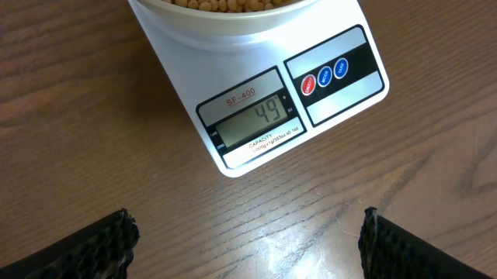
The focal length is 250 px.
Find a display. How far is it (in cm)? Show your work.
Position in the image: (265, 115)
Endpoints: (221, 136), (282, 105)
Span in pixels = √((282 - 221)² + (136 - 105)²) = 68 px
True span ≈ 5.1 cm
Depth = focal length × true span / span in pixels = 250 × 5.1 / 68 = 18.8 cm
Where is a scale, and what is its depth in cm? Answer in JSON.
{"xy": [272, 84], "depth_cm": 18.6}
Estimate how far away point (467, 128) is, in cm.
23.0
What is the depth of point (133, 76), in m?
0.20
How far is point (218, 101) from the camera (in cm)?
18.2
